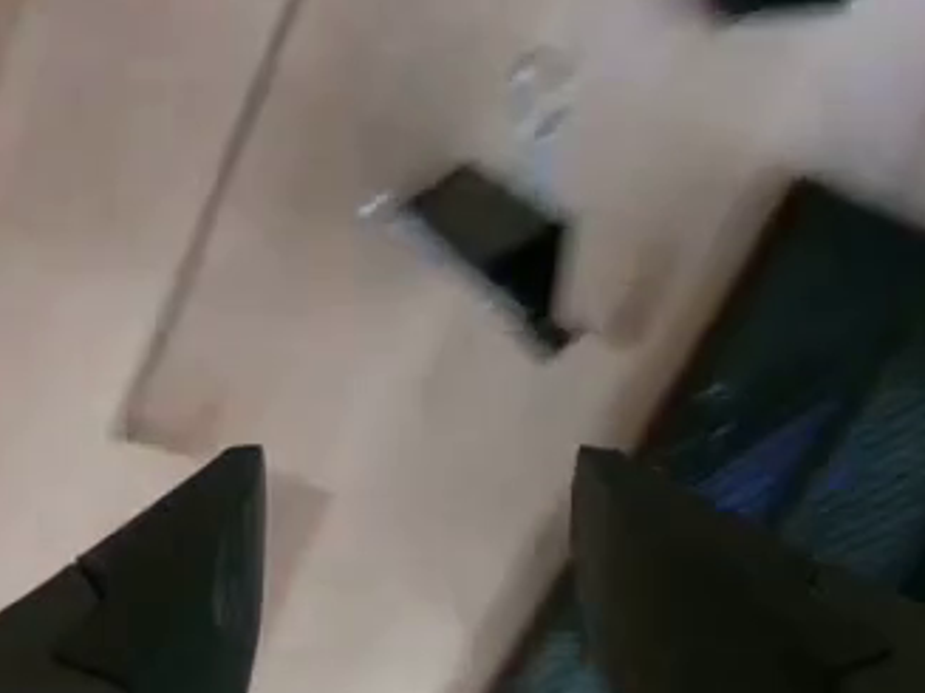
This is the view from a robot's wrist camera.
Query: I'd like to know the vertical offset, gripper frame, from my fingers' line to the small dark clip at <493, 255>.
Result: 2.2 cm up.
Query: Where does the small dark clip at <493, 255> sit laterally compared with the fingertips?
Result: Should be 0.9 cm to the right.
Query: How far ahead of the fingertips, along the approach axis, is the small dark clip at <493, 255>?
Result: 2.6 cm or so.
